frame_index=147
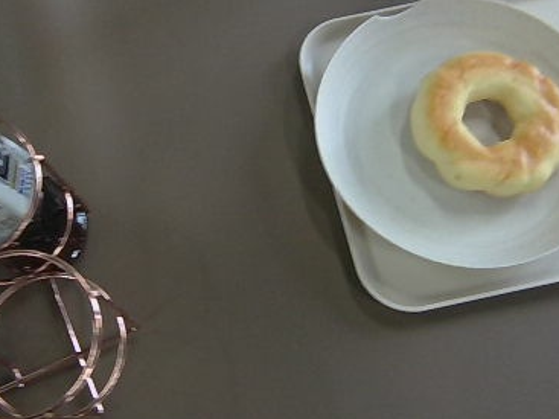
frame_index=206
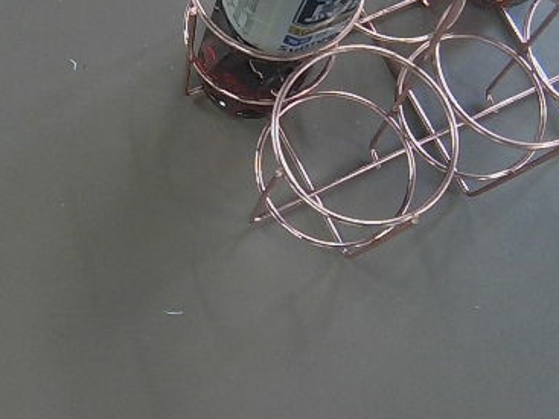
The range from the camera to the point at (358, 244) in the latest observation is 41.8 cm.
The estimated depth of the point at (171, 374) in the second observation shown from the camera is 39.5 cm.
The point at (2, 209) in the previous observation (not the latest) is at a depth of 39.4 cm.
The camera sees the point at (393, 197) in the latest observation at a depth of 44.0 cm.
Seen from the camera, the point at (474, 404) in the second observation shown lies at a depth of 42.0 cm.
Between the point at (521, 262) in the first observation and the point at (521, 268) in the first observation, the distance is 0.6 cm.
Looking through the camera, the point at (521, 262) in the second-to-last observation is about 46.3 cm away.
